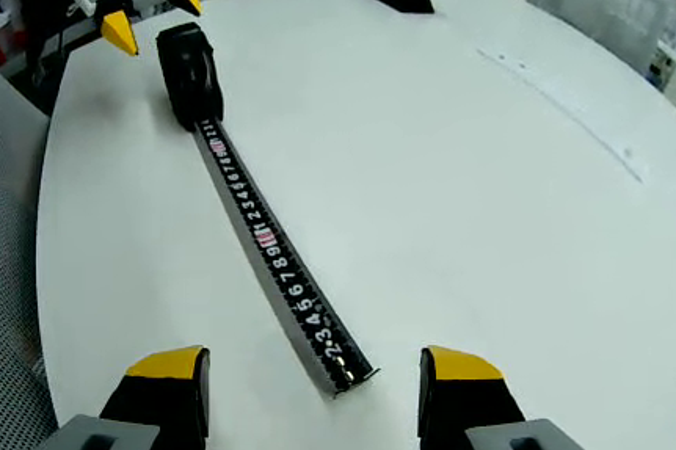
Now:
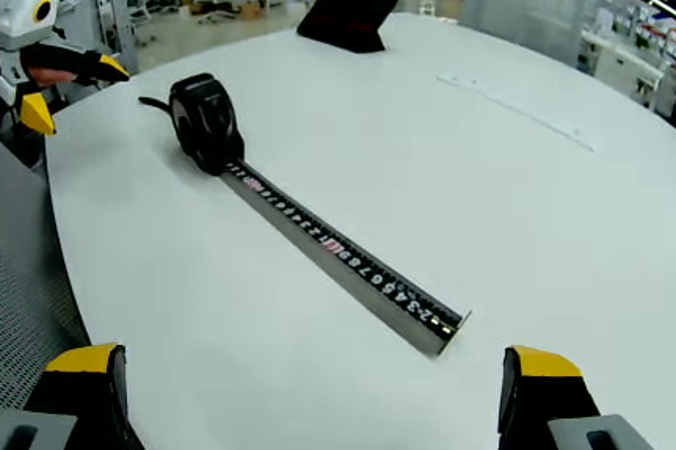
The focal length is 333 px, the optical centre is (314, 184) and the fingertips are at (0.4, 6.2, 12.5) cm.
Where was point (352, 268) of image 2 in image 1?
[272, 270]
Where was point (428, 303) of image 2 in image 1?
[342, 337]
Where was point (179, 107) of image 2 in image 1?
[162, 56]
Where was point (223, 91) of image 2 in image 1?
[204, 44]
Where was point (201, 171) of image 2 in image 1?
[178, 124]
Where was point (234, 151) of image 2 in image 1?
[212, 107]
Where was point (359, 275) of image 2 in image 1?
[278, 280]
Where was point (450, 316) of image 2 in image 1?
[360, 361]
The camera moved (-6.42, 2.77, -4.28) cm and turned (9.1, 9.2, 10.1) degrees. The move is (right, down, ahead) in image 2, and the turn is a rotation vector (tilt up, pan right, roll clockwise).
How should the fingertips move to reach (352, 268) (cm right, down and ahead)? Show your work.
In image 1: (272, 270)
Lens distortion: small
With the camera's turn undone = (272, 270) rotated by (-9.1, -9.2, -10.1) degrees = (234, 345)
Parallax in x = 234 - 352 = -118 px
Pixels from centre = 234 - 314 = -80 px
Depth = (focal length × move right - pixels from centre × move ahead) / parallax = (333 × (-6.42) - (-80) × (-4.28)) / (-118) = (-2137.86 - 342.4) / (-118) = -2480.26 / (-118) = 21.0 cm
Right of the camera ≈ 2.4 cm
Down from the camera ≈ 5.5 cm
Offset = (right, down, depth) - fingertips = (2.4, 5.5, 21.0) - (0.4, 6.2, 12.5) = (2.0, -0.7, 8.5) cm
Between the fingers? no
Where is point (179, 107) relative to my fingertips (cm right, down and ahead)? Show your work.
In image 1: (162, 56)
Lens distortion: too large to triangulate
Estimated depth ≈ 29.7 cm
Right of the camera ≈ -13.1 cm
Down from the camera ≈ -7.4 cm
Offset = (right, down, depth) - fingertips = (-13.1, -7.4, 29.7) - (0.4, 6.2, 12.5) = (-13.5, -13.6, 17.2) cm
Between the fingers? no
